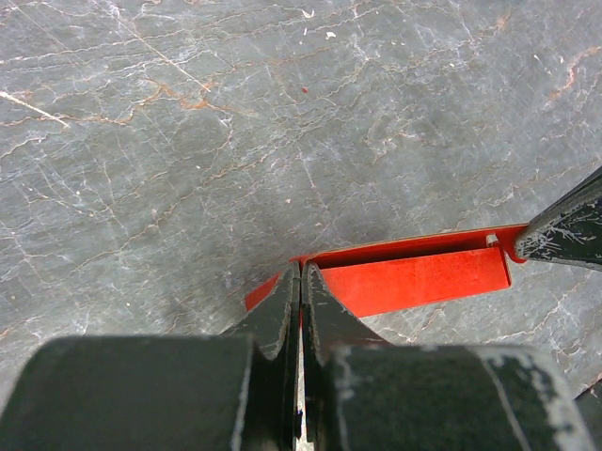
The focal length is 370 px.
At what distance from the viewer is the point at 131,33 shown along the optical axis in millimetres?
241

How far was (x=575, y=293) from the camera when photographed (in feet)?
1.116

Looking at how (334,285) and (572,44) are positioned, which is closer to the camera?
(334,285)

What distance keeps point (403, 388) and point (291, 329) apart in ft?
0.180

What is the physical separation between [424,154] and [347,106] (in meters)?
0.078

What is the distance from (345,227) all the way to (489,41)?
0.287 meters

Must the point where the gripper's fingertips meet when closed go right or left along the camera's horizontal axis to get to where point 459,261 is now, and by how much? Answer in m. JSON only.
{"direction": "right", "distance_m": 0.080}

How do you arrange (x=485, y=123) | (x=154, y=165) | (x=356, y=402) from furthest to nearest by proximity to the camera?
(x=485, y=123)
(x=154, y=165)
(x=356, y=402)

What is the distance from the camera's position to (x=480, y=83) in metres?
0.365

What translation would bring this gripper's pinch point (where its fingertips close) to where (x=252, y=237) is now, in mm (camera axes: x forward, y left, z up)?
(88, 33, 12)

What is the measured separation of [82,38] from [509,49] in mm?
407

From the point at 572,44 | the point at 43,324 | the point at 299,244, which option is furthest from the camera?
the point at 572,44

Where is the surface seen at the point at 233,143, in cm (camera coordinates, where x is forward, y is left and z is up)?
(24.9, 4.9, 5.6)

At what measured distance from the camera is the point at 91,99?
0.221 metres

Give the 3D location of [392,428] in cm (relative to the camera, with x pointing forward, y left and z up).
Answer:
(2.9, -0.7, -1.6)

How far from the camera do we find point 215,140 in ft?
0.801

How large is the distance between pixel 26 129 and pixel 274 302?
0.194 meters

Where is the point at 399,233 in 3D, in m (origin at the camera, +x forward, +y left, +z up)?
(0.281, -0.070, -0.005)

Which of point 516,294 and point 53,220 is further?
point 516,294

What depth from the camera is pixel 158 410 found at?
0.098ft

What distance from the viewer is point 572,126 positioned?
0.408 m

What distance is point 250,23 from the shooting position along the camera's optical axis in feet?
0.913

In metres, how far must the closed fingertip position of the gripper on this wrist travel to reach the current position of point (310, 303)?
0.049

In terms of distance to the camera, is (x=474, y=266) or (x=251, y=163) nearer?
(x=474, y=266)

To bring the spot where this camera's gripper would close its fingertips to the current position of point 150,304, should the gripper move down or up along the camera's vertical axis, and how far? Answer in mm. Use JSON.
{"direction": "down", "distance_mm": 24}

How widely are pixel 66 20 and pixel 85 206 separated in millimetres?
122

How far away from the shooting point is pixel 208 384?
3.1cm
